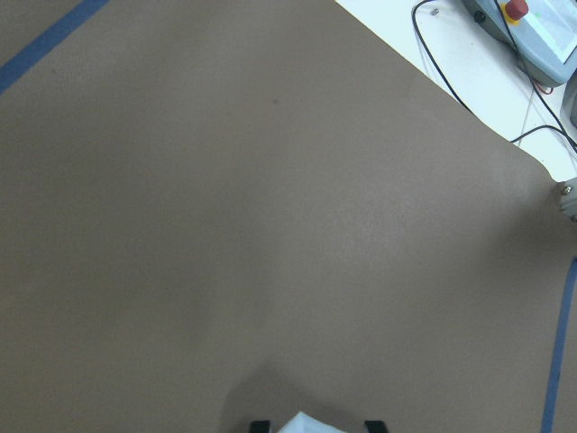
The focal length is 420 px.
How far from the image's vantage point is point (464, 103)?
0.532 m

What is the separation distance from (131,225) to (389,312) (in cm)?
16.4

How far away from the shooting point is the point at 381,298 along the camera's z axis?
0.268 m

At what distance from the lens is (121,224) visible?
21.9cm

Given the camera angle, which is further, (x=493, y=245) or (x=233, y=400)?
(x=493, y=245)

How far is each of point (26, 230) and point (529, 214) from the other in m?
0.360

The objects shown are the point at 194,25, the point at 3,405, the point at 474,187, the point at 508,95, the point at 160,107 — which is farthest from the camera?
the point at 508,95

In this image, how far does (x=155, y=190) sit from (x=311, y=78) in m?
0.141

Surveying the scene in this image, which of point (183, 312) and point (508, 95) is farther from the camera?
point (508, 95)

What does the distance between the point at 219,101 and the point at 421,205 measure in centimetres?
16.0

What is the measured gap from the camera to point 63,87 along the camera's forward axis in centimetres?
22.8

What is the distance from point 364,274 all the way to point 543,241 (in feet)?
0.592

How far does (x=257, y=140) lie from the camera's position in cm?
26.7

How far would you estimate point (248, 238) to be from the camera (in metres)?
0.245

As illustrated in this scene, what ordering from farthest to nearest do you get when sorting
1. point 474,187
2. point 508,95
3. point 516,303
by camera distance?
point 508,95 → point 474,187 → point 516,303

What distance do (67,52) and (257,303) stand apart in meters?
0.177

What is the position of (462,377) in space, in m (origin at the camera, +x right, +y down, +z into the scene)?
(0.114, 0.104, 0.274)

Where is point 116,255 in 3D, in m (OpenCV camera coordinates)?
(-0.087, 0.019, 0.213)

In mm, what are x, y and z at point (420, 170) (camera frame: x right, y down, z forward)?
(99, -36, 316)

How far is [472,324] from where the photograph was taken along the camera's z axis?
0.953ft

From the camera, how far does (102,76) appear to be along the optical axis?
23.9 cm

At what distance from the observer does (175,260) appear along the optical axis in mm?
224

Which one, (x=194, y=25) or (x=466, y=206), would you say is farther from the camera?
(x=466, y=206)
